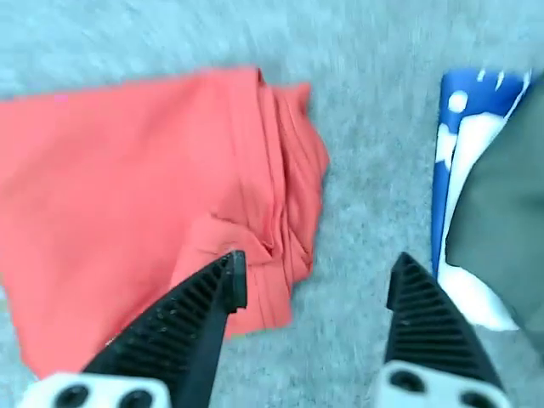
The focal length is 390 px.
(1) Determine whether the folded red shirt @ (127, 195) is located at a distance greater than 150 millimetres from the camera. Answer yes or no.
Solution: Yes.
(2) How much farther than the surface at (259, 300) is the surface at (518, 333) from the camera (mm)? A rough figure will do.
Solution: 47 millimetres.
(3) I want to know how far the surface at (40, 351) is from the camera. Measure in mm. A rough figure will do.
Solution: 229 millimetres.
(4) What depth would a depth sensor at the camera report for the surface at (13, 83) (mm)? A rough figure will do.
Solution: 214 millimetres.
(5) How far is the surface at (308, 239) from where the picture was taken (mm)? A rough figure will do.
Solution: 252 millimetres.
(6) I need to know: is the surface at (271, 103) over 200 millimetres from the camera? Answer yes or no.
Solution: Yes.
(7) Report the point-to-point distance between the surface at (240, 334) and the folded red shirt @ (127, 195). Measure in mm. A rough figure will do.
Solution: 113 millimetres.
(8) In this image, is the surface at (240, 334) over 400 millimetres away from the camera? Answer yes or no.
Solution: No.
